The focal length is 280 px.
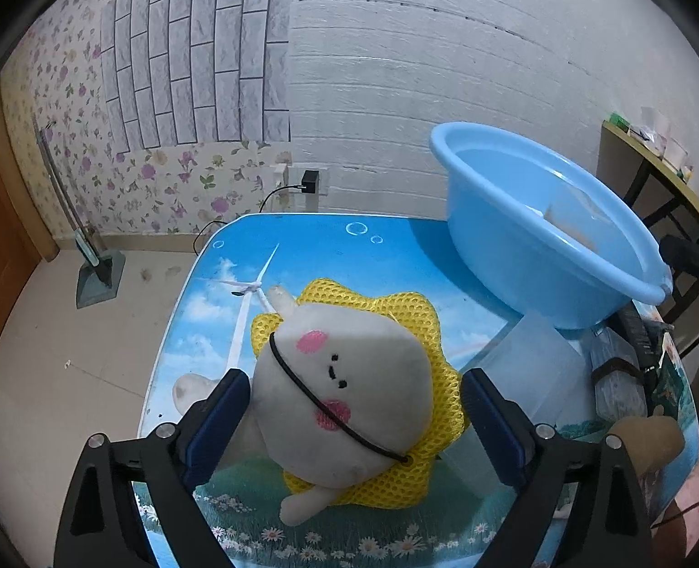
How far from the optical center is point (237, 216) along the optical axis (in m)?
0.872

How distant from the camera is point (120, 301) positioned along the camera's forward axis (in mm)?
819

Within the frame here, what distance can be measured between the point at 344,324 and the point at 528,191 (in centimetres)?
29.7

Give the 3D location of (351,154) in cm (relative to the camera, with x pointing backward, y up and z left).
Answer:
(-69.4, 34.7, -0.4)

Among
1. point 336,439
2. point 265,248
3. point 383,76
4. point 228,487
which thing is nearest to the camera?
point 336,439

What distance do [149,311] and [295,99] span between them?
83.4 centimetres

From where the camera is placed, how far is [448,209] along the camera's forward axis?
0.218 m

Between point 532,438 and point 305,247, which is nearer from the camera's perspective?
point 532,438

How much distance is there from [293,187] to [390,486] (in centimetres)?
70.8

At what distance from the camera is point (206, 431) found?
0.219 ft

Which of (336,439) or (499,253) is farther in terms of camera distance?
(499,253)

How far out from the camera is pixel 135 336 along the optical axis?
0.742 m

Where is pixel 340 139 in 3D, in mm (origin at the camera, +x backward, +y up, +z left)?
(-661, 378, 24)

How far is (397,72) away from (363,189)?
0.354m

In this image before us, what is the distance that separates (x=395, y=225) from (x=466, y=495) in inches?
9.00

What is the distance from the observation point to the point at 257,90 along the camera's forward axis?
55.6 cm

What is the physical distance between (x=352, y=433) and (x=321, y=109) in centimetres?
71.3

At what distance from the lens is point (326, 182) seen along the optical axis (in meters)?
0.763

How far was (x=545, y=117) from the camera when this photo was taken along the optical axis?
1.687 ft

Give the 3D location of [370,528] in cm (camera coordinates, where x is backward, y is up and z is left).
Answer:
(-9.8, -11.9, -1.0)

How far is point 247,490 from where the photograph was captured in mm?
107

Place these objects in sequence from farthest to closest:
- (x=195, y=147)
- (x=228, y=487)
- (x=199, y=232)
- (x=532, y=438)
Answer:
(x=199, y=232) → (x=195, y=147) → (x=228, y=487) → (x=532, y=438)

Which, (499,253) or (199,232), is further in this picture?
(199,232)
